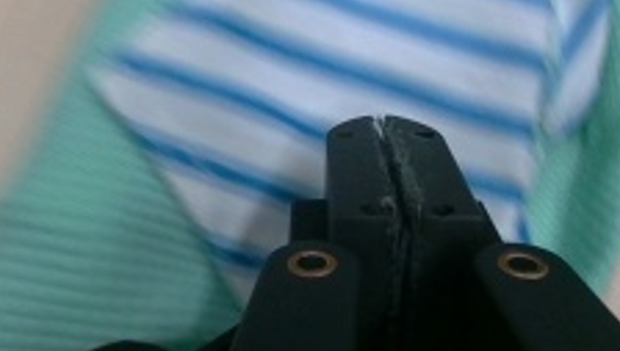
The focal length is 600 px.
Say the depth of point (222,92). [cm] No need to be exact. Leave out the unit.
15
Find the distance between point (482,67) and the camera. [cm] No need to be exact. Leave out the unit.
15
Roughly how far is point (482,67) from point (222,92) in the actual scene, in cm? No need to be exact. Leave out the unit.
7
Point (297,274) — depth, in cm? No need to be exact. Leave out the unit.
7
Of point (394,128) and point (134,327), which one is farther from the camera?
point (134,327)
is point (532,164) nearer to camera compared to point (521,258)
no
